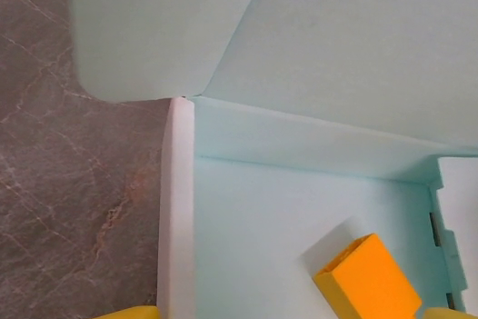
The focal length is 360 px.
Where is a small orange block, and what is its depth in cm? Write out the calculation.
Pixel: (364, 285)
Opposite edges: (340, 318), (404, 275)
Span in pixels = sqrt((404 - 340)^2 + (318 - 275)^2) = 77 px
Actual span ≈ 3.4 cm
Depth = focal length * actual span / span in pixels = 360 * 3.4 / 77 = 15.9 cm
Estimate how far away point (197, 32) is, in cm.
8.4
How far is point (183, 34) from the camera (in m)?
0.083
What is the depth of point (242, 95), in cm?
11.5
